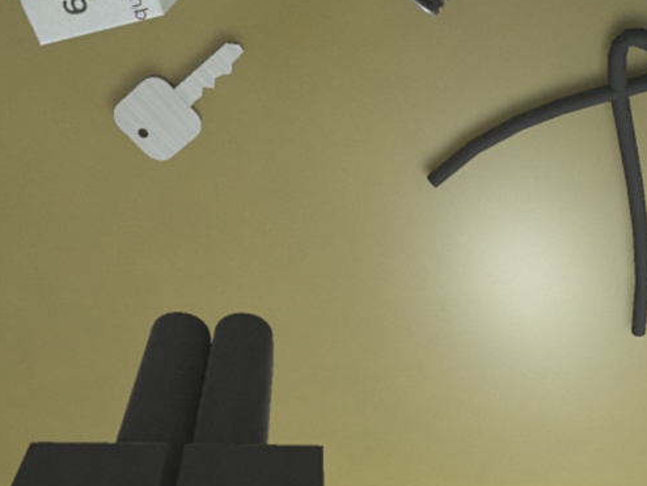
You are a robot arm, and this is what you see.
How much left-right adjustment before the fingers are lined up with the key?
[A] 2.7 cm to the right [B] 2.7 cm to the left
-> B
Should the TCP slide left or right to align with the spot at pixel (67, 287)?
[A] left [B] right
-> A
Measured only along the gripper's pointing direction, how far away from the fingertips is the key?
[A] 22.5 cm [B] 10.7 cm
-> B
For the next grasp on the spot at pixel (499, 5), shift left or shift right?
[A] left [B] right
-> B
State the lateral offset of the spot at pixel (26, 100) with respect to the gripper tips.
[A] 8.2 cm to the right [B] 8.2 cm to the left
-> B
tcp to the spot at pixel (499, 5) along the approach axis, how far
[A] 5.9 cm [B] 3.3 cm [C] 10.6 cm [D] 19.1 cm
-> C
